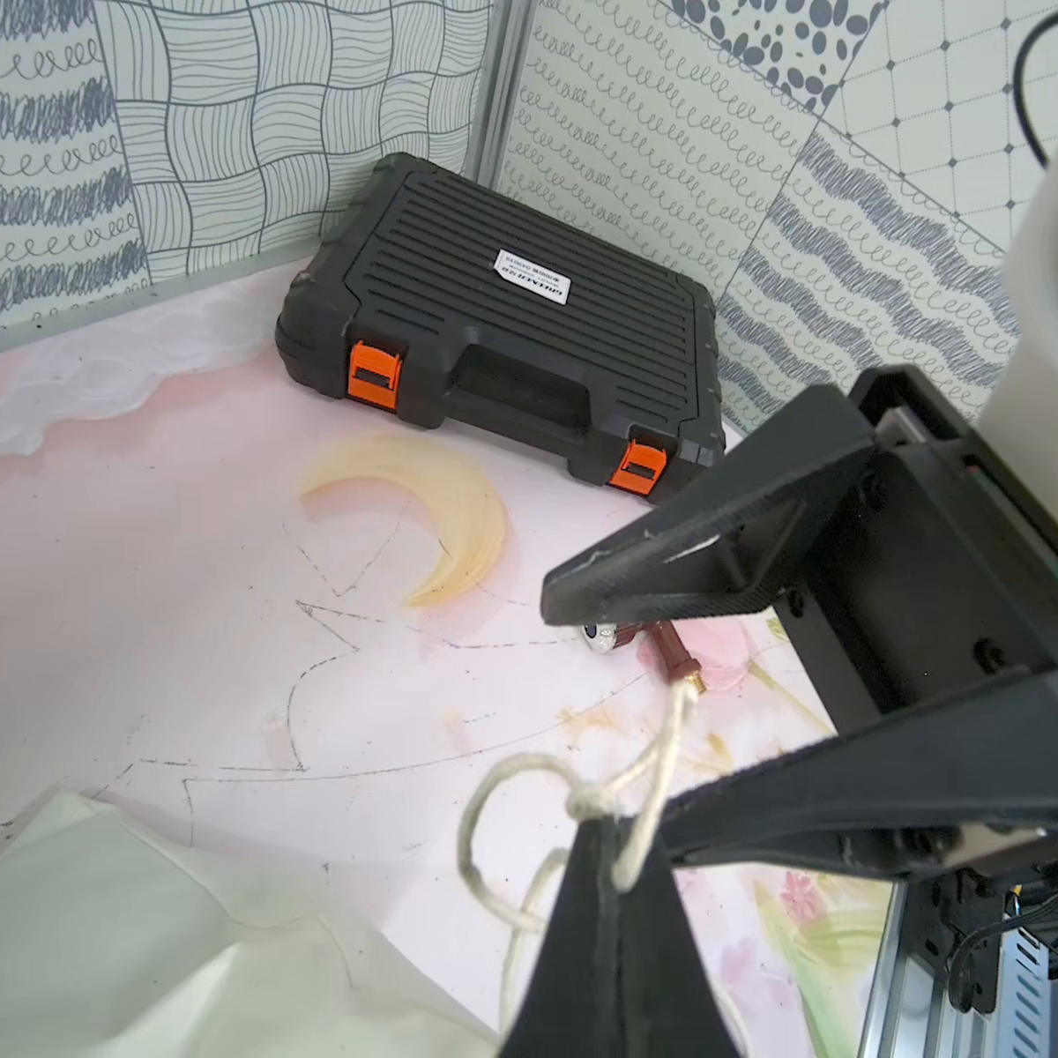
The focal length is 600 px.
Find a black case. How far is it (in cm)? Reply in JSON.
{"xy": [584, 376], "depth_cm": 51.0}
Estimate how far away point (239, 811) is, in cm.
32.0
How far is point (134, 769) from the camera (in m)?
0.31
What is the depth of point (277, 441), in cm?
45.0
